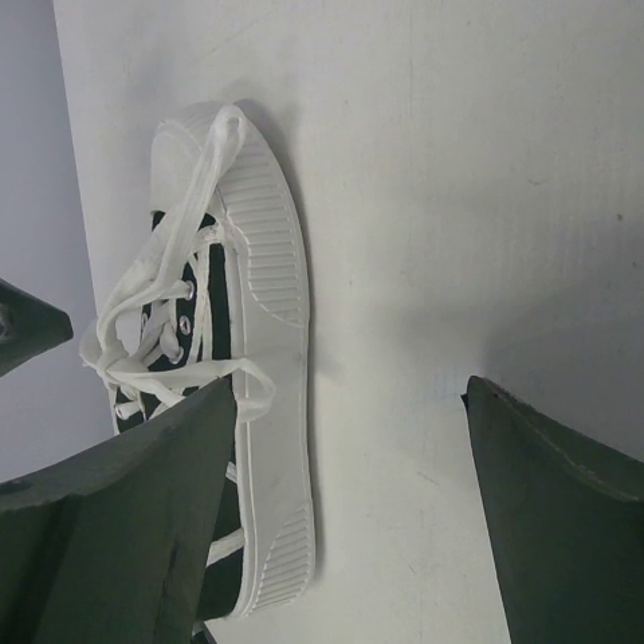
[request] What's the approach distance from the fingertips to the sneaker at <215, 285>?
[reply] 6.5 centimetres.
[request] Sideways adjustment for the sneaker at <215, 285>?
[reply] Left 5.5 centimetres.
